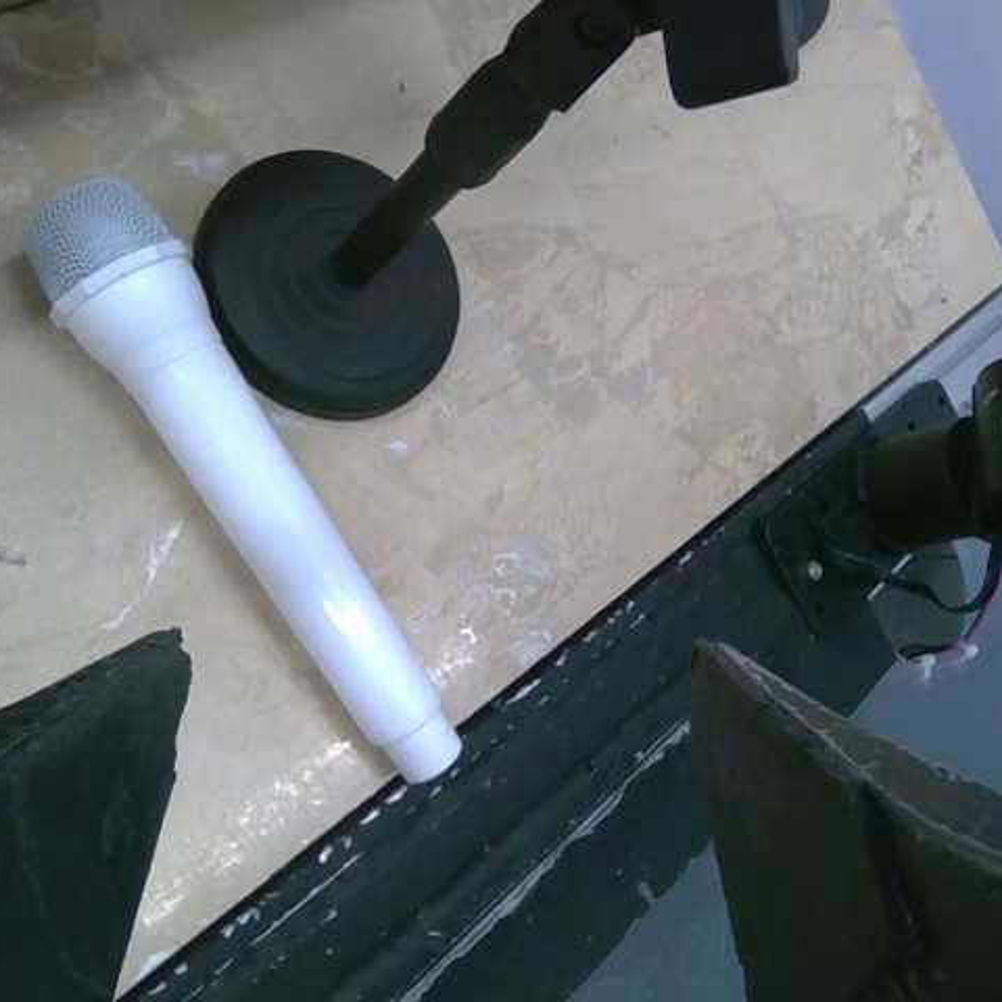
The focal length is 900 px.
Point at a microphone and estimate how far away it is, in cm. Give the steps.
Pixel: (107, 255)
Opposite edges: (54, 196), (457, 732)
Size in pixels = √((457 − 54)² + (732 − 196)²) = 671 px
Real size ≈ 22.6 cm
Depth = focal length × real size / size in pixels = 900 × 22.6 / 671 = 30.3 cm
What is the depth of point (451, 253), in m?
0.38
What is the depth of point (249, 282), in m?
0.34
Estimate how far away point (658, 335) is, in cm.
45.5
